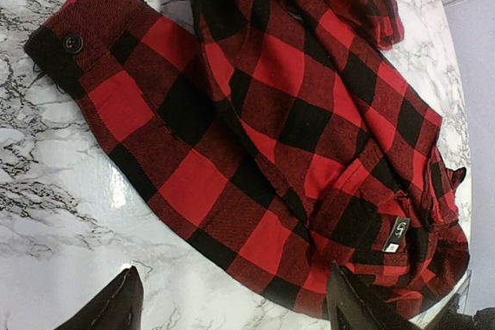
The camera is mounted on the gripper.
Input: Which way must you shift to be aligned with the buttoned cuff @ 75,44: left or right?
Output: left
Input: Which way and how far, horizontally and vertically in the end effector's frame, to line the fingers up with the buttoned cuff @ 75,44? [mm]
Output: left by 90 / up by 72
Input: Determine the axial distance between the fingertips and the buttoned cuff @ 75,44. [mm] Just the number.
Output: 89
